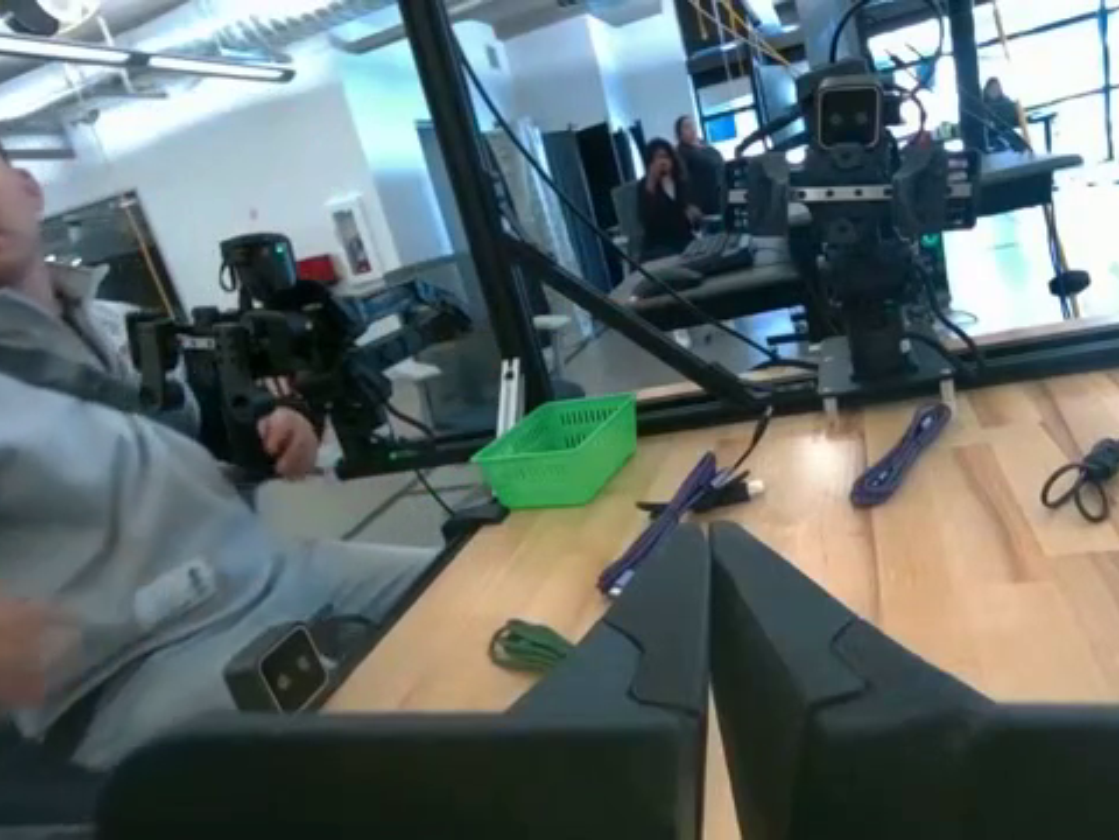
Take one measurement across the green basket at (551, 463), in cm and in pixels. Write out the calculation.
Physical size: about 15.4 cm
Edge pixels: (477, 463), (634, 446)
Size in the image = sqrt((634 - 477)^2 + (463 - 446)^2) = 158 px
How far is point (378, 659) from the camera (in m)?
0.50
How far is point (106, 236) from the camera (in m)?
4.88
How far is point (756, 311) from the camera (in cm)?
125.5
